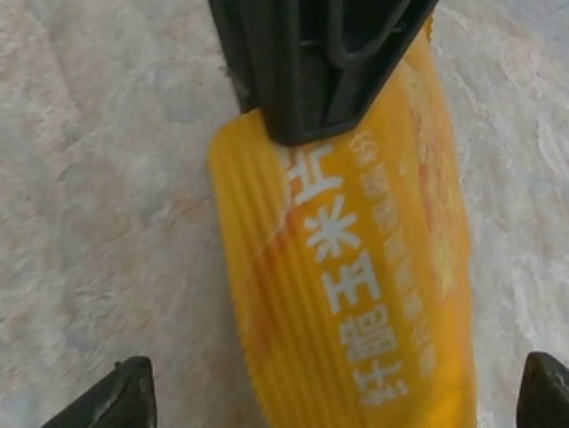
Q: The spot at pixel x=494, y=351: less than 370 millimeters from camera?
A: Yes.
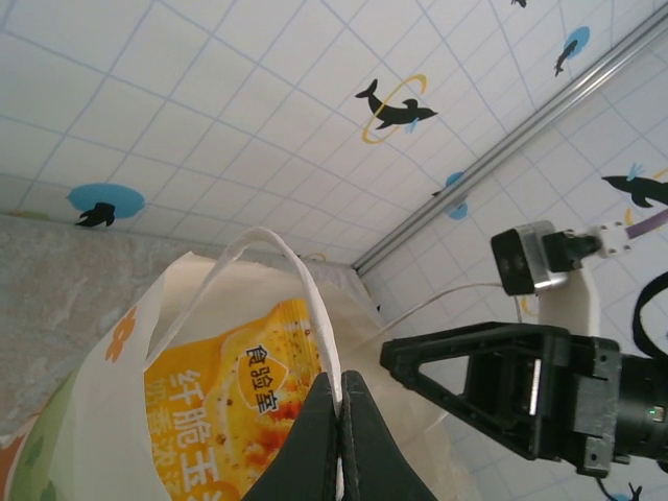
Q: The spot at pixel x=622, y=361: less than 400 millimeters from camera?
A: Yes.
